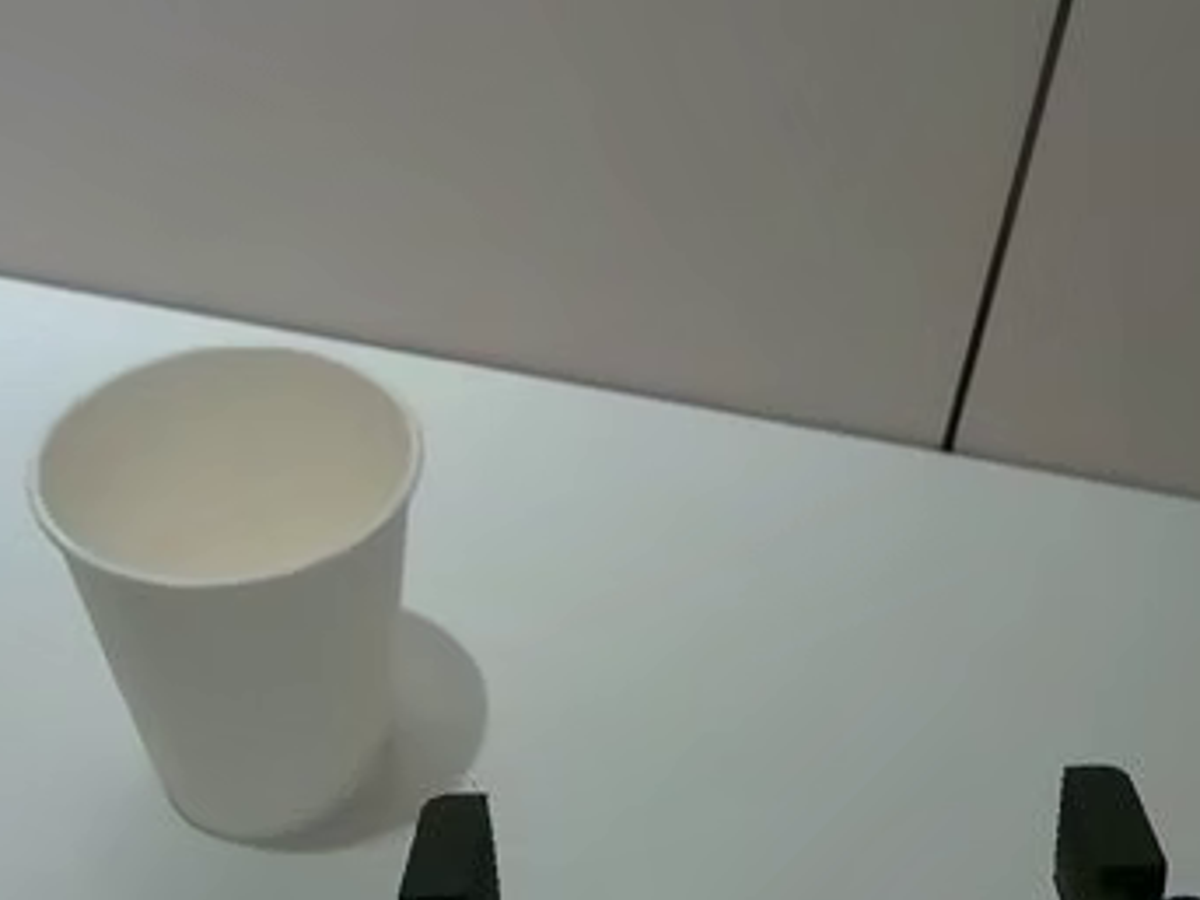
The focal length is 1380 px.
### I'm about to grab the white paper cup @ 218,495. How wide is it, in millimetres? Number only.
77

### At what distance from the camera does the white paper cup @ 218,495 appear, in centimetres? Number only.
36.7

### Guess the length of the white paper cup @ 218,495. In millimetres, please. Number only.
126

